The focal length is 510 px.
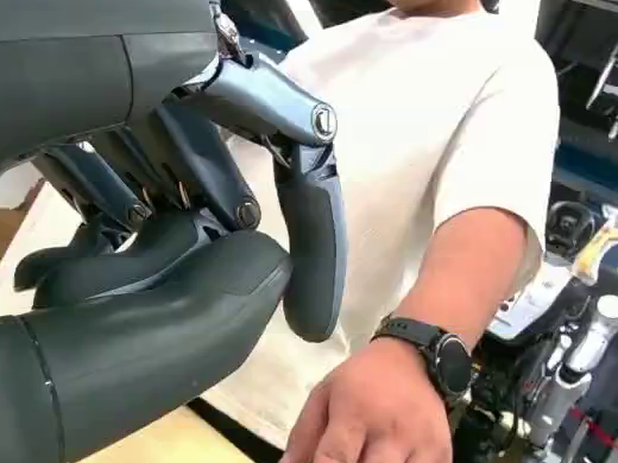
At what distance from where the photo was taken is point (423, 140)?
0.605 metres

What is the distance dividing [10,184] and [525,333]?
5.564 ft

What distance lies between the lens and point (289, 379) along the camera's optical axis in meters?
0.591

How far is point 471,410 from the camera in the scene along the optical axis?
1.922m

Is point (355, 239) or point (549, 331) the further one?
point (549, 331)

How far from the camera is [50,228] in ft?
1.710

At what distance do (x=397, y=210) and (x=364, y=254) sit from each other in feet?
0.215

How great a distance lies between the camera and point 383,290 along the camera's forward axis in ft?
2.023

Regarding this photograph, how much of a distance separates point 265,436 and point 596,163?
4.020 meters

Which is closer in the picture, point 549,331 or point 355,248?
point 355,248

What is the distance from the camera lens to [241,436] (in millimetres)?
621

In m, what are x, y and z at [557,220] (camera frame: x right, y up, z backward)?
(0.973, 0.045, -2.021)

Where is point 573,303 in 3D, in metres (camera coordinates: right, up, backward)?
(0.927, -0.252, -1.817)

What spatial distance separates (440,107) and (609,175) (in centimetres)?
381.1

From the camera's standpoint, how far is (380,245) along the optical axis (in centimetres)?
61.1

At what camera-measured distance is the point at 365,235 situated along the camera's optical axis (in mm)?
613

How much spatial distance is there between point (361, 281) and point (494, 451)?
62.74 inches

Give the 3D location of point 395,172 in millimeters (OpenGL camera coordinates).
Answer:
(101, 70, -608)

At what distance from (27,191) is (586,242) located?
72.52 inches

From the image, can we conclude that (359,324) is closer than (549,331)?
Yes

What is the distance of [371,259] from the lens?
61.4cm
